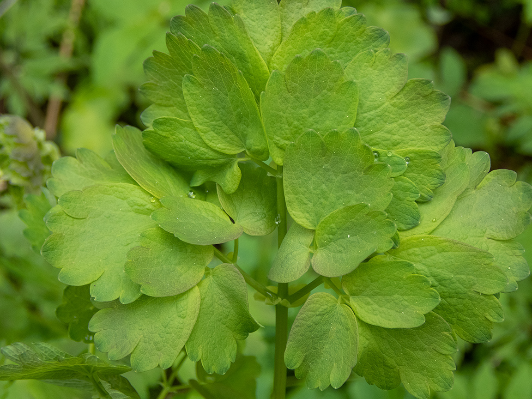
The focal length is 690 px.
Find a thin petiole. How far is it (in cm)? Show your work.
Location: (248, 277)
Edge pixels: (214, 250), (277, 301)
Span in pixels = √((277 - 214)² + (301 - 250)²) = 81 px
True span ≈ 2.0 cm
Distance from the camera = focal length · true span / span in pixels = 690 · 2.0 / 81 = 17.0 cm
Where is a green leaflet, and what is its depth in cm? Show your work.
Location: (98, 238)
Edge pixels: (82, 284), (117, 184)
Span in pixels = √((117 - 82)² + (284 - 184)²) = 106 px
True span ≈ 2.5 cm
Distance from the camera = focal length · true span / span in pixels = 690 · 2.5 / 106 = 16.3 cm
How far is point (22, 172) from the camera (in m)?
0.23
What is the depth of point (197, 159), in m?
0.17
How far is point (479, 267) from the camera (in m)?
0.16
